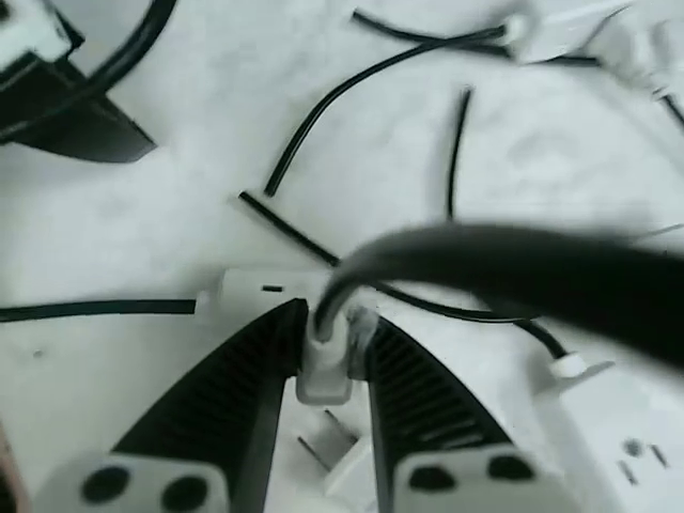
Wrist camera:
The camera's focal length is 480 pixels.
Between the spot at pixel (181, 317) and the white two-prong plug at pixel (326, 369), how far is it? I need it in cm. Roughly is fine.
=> Around 7 cm.
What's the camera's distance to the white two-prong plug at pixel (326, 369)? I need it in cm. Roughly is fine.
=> Around 12 cm.
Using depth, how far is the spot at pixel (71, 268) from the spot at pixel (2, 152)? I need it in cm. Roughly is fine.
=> Around 6 cm.
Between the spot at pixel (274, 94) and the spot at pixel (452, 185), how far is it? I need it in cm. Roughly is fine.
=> Around 8 cm.
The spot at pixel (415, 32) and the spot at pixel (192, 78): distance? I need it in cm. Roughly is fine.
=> Around 10 cm.
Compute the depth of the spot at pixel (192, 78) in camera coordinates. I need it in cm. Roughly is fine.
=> Around 21 cm.
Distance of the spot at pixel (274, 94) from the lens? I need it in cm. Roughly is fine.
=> Around 21 cm.
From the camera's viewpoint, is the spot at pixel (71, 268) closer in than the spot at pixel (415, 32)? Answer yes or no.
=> Yes.
